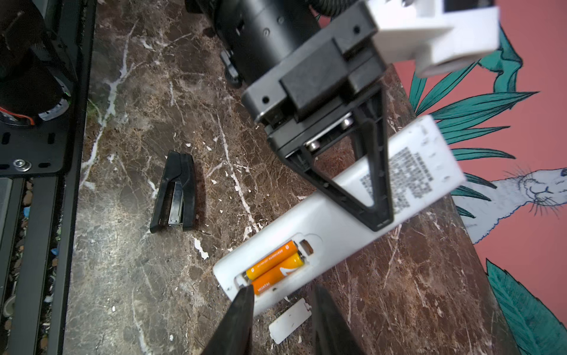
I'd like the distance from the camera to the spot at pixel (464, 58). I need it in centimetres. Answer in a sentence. In this image, the depth of the spot at pixel (464, 58) is roughly 12.1 centimetres.
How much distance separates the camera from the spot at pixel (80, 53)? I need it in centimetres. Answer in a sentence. The spot at pixel (80, 53) has a depth from the camera of 30.9 centimetres.
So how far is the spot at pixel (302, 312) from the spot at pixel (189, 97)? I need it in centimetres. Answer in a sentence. The segment joining the spot at pixel (302, 312) and the spot at pixel (189, 97) has a length of 36.9 centimetres.
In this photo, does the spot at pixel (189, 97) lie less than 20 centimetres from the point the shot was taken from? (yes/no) No.
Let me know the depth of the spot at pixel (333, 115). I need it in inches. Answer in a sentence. The range from the camera to the spot at pixel (333, 115) is 4.1 inches.
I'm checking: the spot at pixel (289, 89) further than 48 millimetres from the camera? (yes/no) Yes.
